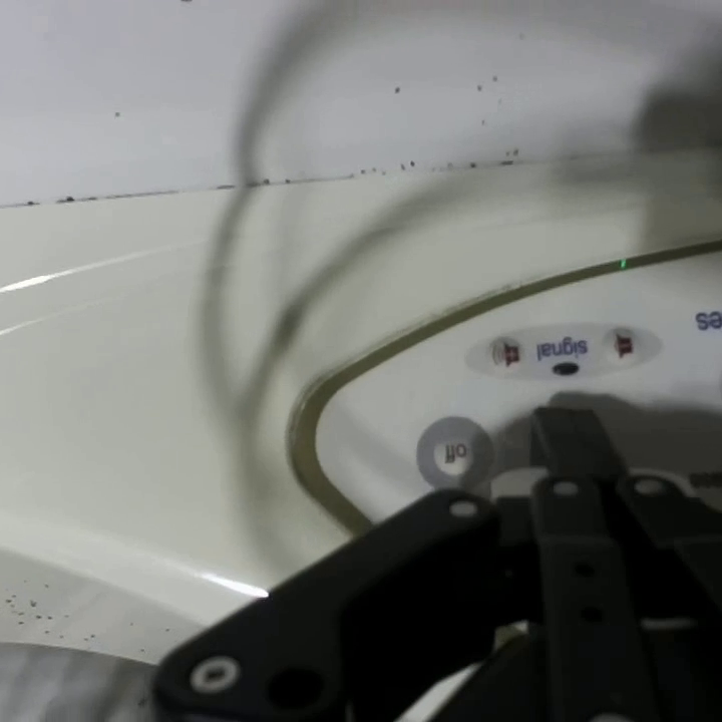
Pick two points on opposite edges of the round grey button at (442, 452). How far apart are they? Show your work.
Physical size ≈ 1.8 cm
Endpoints: (416, 452), (492, 452)
Size in the image = 492 - 416 = 76 px
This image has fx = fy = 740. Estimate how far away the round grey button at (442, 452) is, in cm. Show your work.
Distance from the camera = focal length * physical size / size in the image = 740 * 1.8 / 76 = 17.5 cm
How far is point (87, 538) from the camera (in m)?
0.18
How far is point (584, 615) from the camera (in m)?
0.09
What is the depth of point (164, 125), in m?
0.19
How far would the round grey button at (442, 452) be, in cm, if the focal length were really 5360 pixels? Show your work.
Distance from the camera = focal length * physical size / size in the image = 5360 * 1.8 / 76 = 126.9 cm
